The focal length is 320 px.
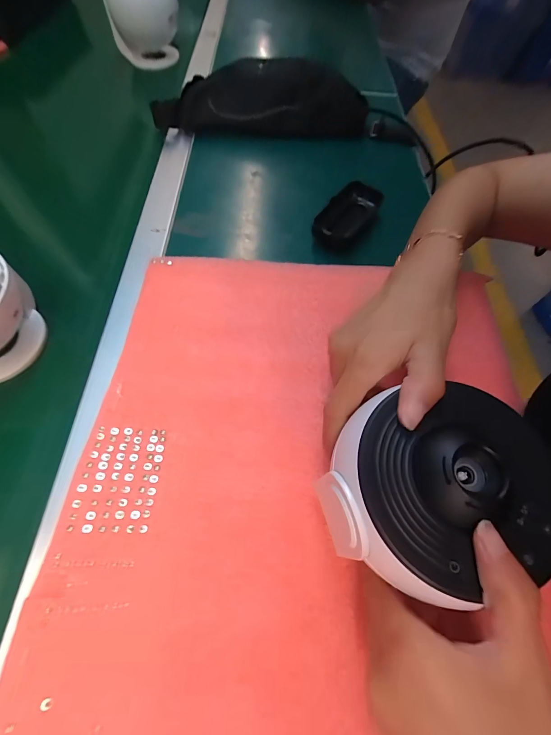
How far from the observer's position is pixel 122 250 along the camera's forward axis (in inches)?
41.67

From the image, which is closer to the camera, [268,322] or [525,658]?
[525,658]

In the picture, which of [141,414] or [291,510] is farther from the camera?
[141,414]

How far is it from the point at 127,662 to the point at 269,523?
0.117 meters

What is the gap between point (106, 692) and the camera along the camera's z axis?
7.70 inches

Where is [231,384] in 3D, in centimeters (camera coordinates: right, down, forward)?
(-4.0, 1.6, 29.1)

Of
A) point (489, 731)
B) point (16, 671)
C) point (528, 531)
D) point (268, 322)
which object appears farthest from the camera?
point (268, 322)

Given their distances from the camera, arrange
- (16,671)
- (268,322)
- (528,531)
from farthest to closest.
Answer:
(268,322), (16,671), (528,531)

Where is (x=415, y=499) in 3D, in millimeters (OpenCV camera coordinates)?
(69, 65, 158)

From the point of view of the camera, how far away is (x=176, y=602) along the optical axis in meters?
0.215

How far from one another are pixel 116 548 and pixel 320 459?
0.540ft

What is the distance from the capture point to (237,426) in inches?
10.75

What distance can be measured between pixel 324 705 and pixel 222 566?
9.9 cm

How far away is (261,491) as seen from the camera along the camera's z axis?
0.822ft

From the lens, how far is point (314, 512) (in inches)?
9.71

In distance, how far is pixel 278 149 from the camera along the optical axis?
48.6 cm

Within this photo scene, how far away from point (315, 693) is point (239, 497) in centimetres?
12.4

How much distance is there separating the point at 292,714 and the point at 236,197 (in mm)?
505

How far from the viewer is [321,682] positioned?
20.2 centimetres

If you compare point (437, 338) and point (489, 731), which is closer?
point (489, 731)

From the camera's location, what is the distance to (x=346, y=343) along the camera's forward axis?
0.211m

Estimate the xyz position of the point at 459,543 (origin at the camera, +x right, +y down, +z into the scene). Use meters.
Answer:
(0.085, 0.081, 0.149)

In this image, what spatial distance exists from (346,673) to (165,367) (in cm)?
25.9
